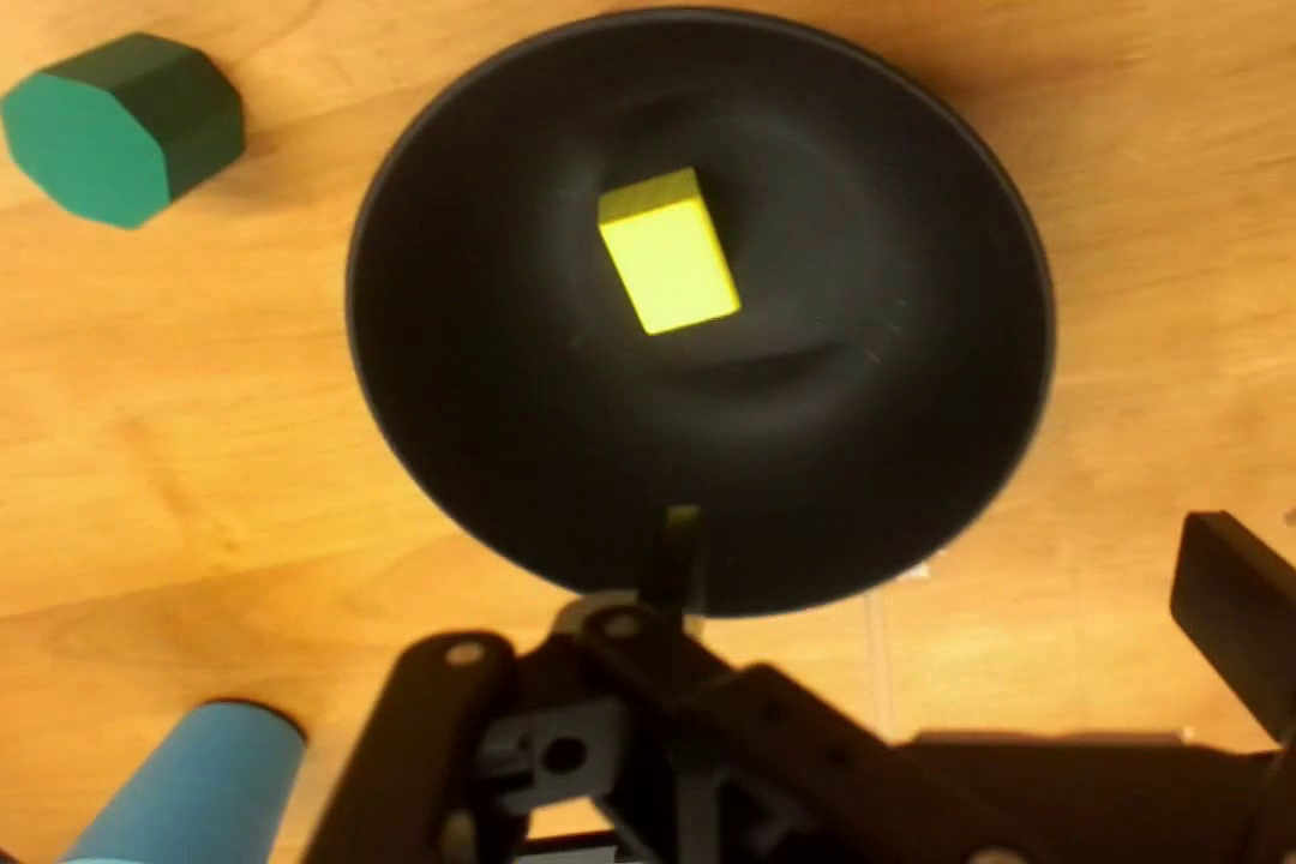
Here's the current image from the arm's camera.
**Question:** After turning this image a quarter turn clockwise, is the blue cup above or below the yellow cube located at x=672, y=257?
**Answer:** above

**Question:** If the photo is flipped horizontally, on which side of the blue cup would the yellow cube located at x=672, y=257 appear: right or left?
**Answer:** left

**Question:** If the lens is focused on the blue cup, should I tell the photographer to turn the focus nearer or farther to sharpen the yellow cube located at x=672, y=257?
**Answer:** nearer

**Question:** If pixel size alone were used to judge real size, would that method underestimate or overestimate the blue cup relative to the yellow cube located at x=672, y=257?
**Answer:** underestimate

